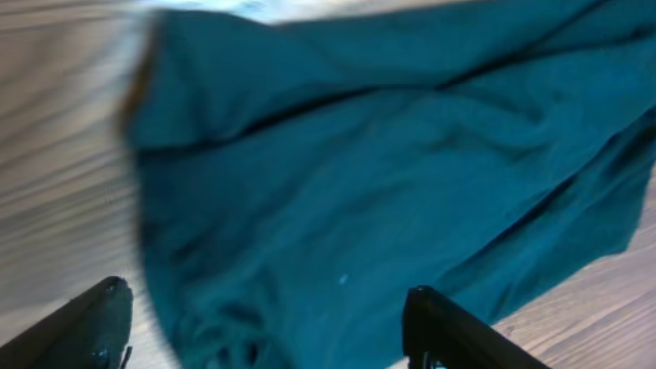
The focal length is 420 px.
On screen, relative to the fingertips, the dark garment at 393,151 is higher.
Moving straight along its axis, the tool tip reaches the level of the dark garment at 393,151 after 4.6 in.
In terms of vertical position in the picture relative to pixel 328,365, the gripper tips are further up.
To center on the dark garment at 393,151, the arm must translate right.
